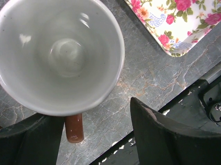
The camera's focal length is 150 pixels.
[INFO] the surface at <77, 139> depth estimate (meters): 0.12
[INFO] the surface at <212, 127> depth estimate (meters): 0.26
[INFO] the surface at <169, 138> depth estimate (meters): 0.07
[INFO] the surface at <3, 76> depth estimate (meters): 0.08
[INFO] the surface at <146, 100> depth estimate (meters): 0.23
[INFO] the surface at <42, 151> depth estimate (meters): 0.08
